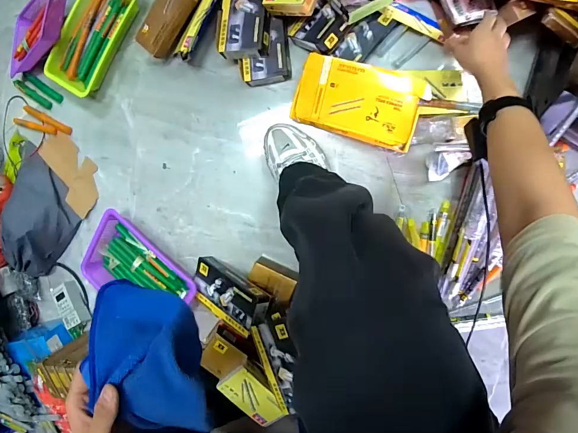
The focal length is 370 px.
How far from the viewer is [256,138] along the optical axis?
29.92 inches

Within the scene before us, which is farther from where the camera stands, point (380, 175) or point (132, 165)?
point (132, 165)

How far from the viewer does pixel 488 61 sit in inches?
16.92

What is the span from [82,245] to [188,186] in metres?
0.353

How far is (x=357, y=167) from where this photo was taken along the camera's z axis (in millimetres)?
721

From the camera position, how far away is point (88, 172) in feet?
2.647

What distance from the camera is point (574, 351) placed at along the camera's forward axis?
0.594 ft

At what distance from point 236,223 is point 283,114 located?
0.251 meters

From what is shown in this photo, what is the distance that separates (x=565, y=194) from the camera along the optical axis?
0.279 m

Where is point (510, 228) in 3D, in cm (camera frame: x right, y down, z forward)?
(22.2, 1.5, 31.9)

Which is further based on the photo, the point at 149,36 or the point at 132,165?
the point at 132,165

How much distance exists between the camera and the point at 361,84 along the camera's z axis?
0.639 meters

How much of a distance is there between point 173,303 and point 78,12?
2.818 feet

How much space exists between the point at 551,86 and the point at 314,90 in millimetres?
502

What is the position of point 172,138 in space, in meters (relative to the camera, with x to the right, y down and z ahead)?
(-0.266, -0.169, 0.776)

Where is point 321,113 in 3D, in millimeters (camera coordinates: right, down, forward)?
(59, -198, 680)

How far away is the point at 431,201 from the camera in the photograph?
2.343 ft

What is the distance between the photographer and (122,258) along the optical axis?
31.28 inches

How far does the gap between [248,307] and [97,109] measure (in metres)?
0.595

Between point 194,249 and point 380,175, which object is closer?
point 380,175

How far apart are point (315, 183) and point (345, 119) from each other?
204 millimetres
